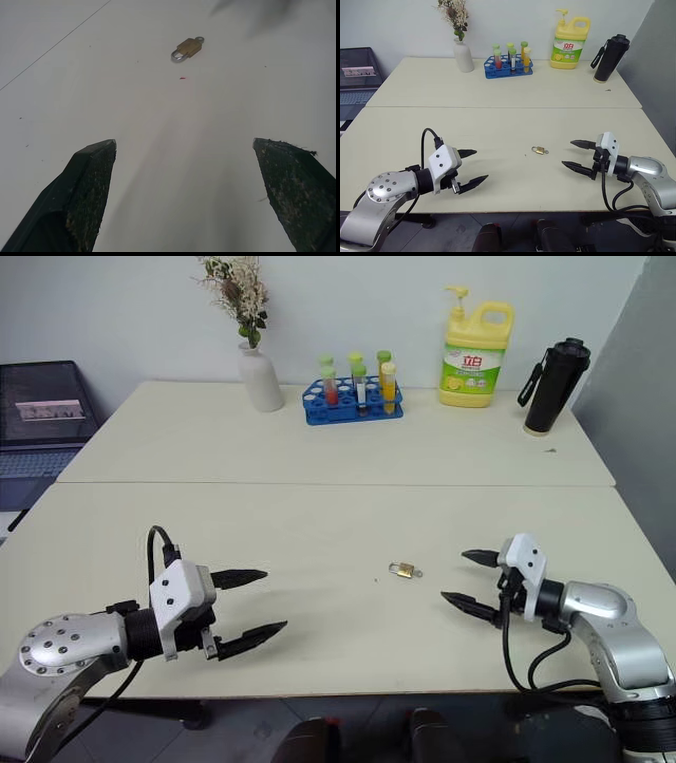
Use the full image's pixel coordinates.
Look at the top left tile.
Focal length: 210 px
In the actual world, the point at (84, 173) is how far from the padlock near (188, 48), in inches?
8.8
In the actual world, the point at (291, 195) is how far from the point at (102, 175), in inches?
2.8
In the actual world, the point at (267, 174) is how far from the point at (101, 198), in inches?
2.8
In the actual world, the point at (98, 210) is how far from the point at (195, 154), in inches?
4.5
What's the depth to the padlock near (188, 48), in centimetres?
25.5
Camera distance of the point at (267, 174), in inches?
3.5
